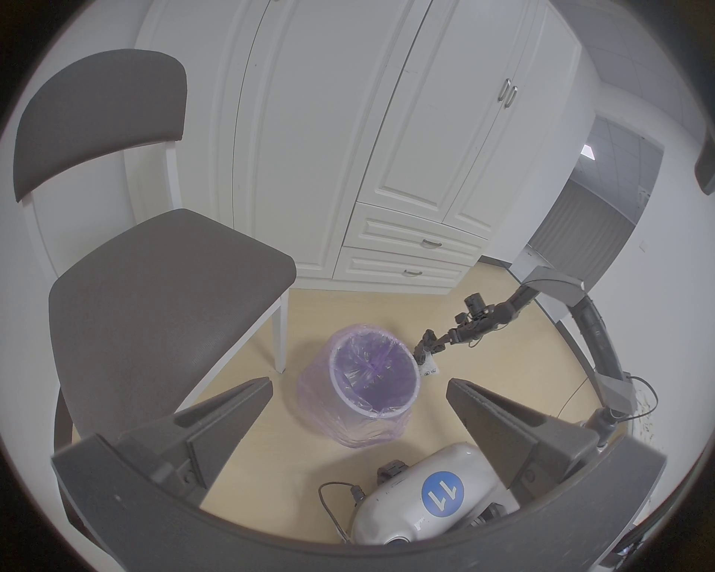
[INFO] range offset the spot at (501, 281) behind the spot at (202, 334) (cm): 159.2
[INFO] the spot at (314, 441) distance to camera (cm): 45.3
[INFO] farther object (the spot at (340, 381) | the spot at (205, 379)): spot at (340, 381)
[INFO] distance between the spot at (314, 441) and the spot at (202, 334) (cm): 48.1
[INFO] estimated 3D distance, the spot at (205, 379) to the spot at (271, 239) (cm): 55.5
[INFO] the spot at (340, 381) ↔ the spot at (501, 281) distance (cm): 211.2
